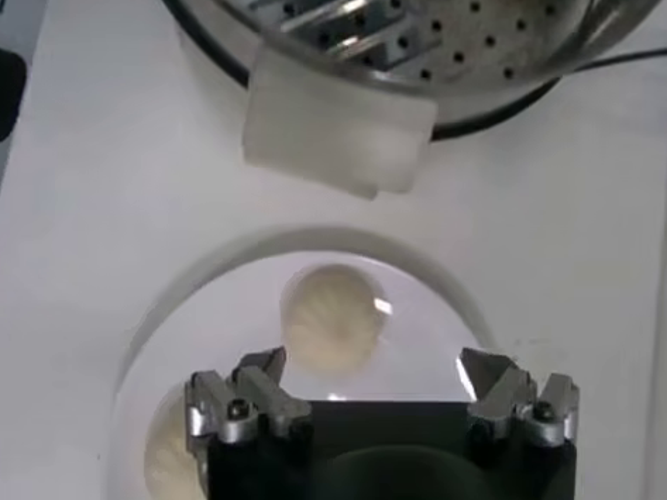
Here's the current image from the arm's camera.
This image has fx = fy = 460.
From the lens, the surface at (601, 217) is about 43cm away.
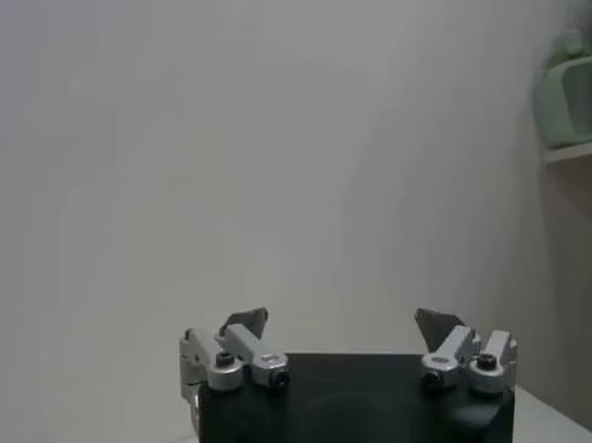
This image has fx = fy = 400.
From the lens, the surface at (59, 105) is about 57cm away.
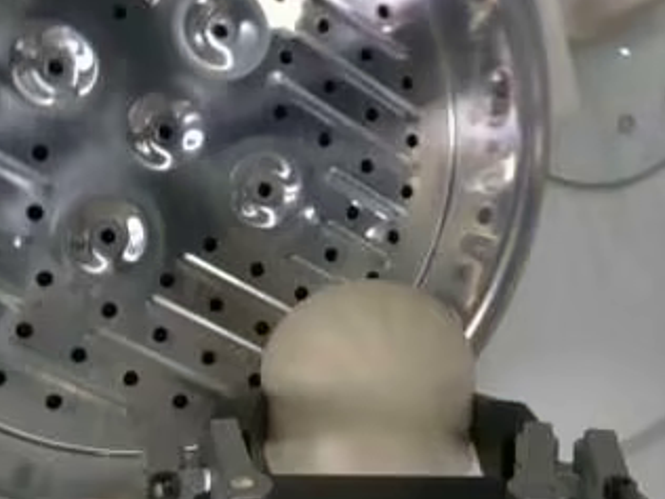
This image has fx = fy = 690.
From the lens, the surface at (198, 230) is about 29cm away.
